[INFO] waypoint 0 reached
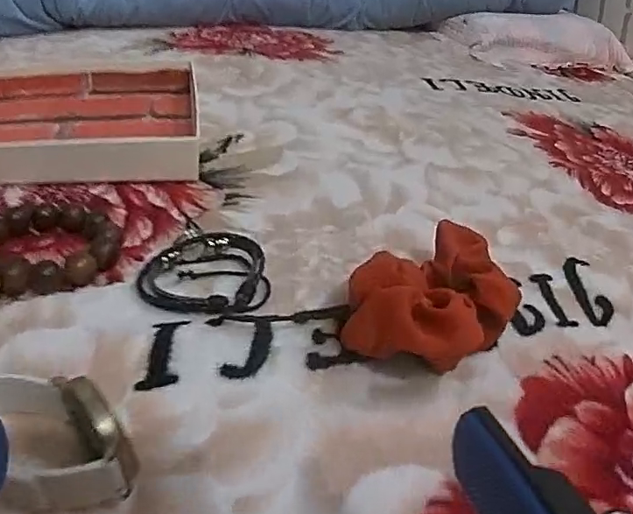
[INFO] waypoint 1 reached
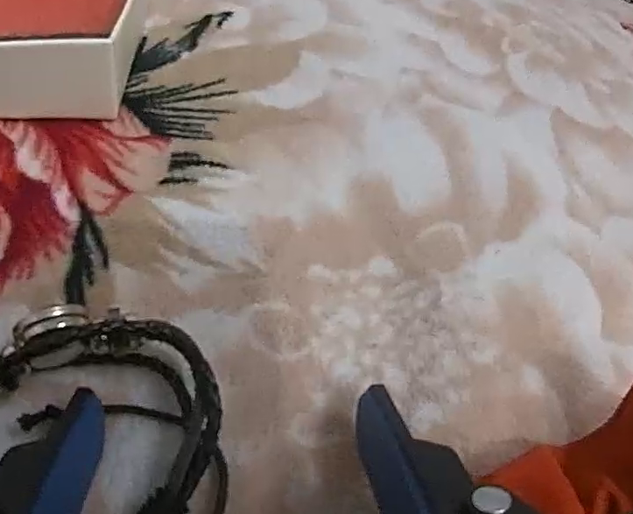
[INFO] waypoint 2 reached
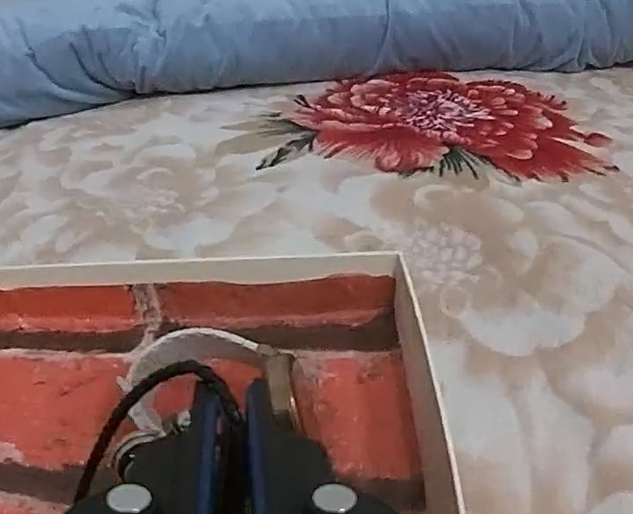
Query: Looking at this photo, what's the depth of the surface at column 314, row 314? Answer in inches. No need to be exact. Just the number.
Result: 10
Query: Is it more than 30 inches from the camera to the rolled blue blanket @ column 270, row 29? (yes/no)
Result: no
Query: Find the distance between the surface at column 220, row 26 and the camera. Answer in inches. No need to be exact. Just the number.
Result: 20
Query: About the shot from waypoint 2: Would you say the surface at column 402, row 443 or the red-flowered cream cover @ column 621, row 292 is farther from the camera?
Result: red-flowered cream cover @ column 621, row 292
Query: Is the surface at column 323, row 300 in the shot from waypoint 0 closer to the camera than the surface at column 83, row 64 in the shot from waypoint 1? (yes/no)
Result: no
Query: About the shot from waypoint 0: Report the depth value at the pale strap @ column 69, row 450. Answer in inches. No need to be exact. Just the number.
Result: 7
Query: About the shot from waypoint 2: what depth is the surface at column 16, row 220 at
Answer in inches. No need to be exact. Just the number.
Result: 14
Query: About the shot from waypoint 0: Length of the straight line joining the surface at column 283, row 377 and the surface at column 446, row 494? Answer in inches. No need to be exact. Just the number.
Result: 4
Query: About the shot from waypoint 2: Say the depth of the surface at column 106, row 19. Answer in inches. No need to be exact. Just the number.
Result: 20
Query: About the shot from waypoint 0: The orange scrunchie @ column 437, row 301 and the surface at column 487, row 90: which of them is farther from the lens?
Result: surface at column 487, row 90
